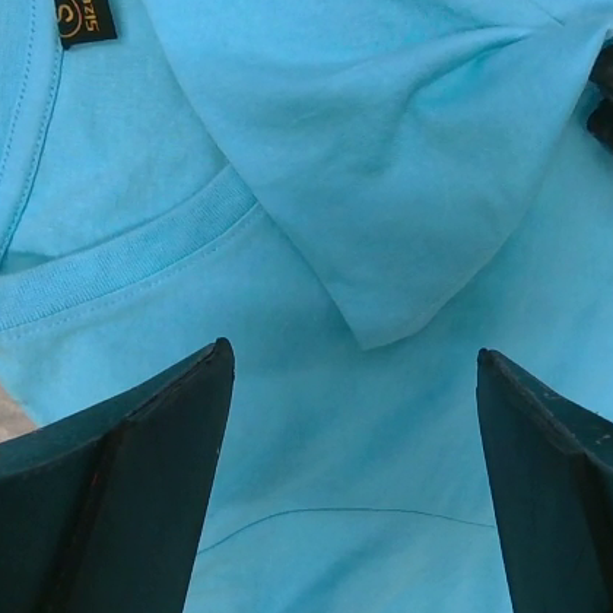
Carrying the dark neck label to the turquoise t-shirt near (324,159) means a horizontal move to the right in the frame.
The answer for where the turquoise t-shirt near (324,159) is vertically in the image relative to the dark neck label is down.
